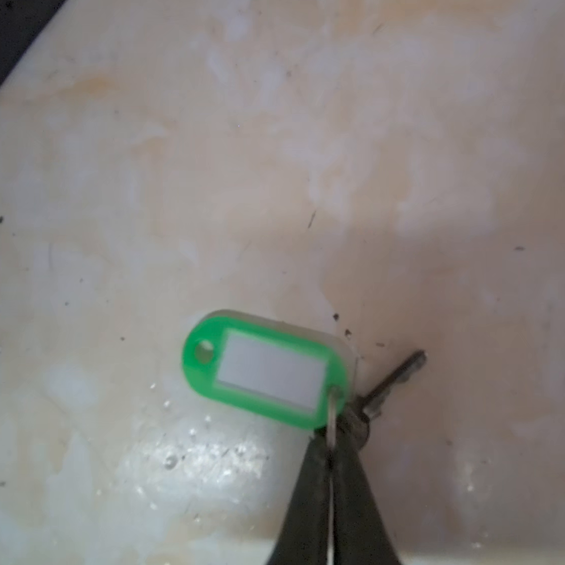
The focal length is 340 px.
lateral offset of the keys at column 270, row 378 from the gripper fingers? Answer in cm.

left by 1.6 cm

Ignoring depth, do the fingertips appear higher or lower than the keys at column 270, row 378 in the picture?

lower

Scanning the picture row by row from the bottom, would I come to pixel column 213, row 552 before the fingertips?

yes

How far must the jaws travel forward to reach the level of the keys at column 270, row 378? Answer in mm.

14 mm

